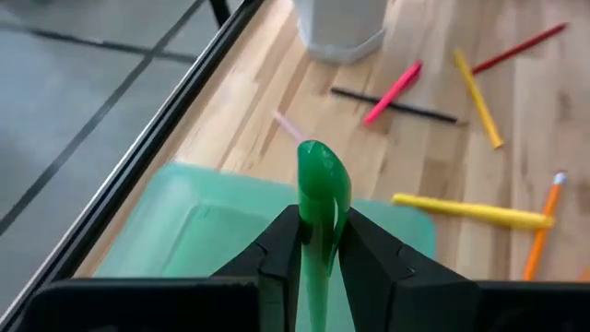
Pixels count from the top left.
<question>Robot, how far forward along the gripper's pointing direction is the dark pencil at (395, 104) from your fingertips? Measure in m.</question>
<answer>0.283</answer>
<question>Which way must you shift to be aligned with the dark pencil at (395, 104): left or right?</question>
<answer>right</answer>
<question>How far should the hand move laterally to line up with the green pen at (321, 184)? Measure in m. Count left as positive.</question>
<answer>+0.003</answer>
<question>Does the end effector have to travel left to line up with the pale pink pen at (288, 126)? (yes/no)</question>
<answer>Yes</answer>
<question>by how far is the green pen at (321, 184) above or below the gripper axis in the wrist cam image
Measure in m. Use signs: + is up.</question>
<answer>+0.021</answer>
